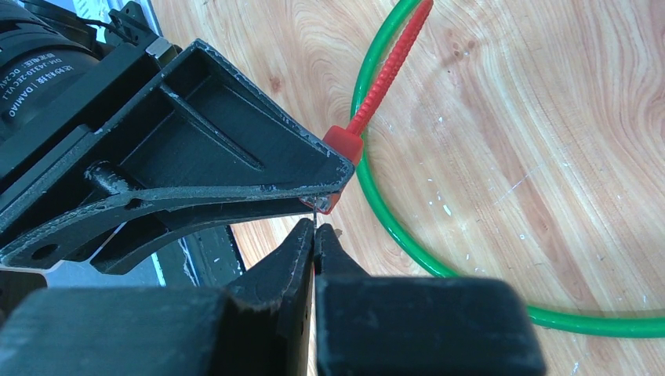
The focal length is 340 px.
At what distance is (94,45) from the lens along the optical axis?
0.333 m

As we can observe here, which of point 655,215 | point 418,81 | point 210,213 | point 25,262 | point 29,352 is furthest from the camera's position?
point 418,81

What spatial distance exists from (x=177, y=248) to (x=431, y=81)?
0.327m

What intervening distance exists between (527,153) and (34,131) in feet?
0.885

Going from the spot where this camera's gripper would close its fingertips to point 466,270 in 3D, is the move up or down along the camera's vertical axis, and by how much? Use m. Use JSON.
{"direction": "down", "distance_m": 0.046}

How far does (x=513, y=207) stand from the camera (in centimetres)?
24.0

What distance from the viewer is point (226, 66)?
12.9 centimetres

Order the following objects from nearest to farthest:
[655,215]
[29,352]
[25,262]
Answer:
[29,352] → [25,262] → [655,215]

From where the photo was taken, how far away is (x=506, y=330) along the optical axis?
31 mm

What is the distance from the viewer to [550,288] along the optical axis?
0.231m

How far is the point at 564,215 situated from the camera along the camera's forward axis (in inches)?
8.89

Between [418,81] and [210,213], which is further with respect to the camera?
[418,81]

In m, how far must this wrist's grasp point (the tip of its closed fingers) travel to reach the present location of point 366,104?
0.062

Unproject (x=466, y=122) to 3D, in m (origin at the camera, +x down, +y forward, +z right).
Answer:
(-0.048, 0.252, 0.104)

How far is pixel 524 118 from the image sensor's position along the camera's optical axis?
23.5 cm

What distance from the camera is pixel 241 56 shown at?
34.8cm

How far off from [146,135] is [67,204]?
0.119 feet

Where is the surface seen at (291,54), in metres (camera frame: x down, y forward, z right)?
(-0.126, 0.321, -0.036)

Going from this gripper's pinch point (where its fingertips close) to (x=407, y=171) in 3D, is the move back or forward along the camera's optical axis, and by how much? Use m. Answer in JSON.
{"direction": "forward", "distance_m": 0.124}

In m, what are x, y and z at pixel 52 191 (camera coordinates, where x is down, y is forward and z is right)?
(0.002, 0.110, -0.092)

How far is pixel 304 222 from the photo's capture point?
0.144m

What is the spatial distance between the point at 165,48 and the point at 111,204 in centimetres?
6.5

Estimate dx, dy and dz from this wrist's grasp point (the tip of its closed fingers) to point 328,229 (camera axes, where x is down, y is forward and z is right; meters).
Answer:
(-0.001, -0.019, 0.006)

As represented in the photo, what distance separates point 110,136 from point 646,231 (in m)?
0.292

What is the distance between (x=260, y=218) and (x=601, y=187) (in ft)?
0.712

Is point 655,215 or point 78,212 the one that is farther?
point 655,215
